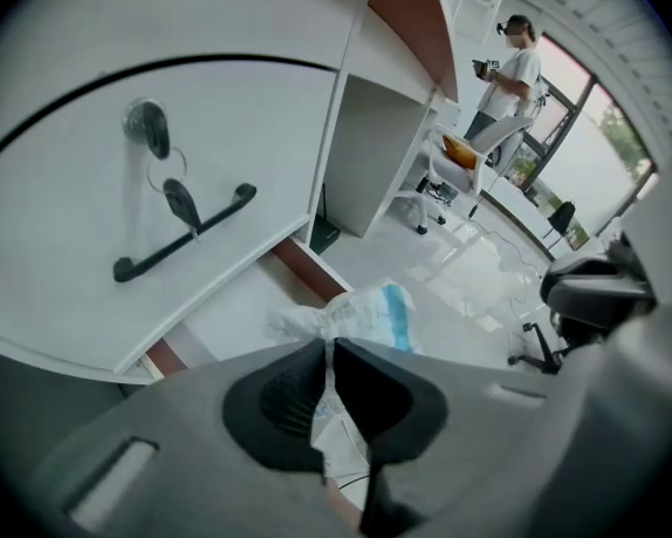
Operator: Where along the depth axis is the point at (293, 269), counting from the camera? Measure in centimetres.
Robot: about 36.5 centimetres
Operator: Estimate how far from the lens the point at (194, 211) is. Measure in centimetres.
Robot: about 7.0 centimetres
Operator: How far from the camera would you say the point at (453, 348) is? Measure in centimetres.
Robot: about 72.3 centimetres
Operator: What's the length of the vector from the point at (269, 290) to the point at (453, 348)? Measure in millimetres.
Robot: about 859 millimetres
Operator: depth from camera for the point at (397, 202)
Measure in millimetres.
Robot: about 1190 millimetres
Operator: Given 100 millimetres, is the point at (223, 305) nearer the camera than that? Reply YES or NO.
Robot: NO
